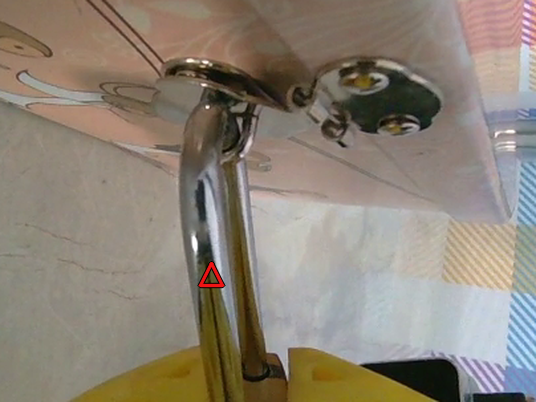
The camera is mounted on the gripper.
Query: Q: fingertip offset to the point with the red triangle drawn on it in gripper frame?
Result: To get to the point with the red triangle drawn on it: 0.5 cm left, 3.6 cm up and 1.8 cm back.
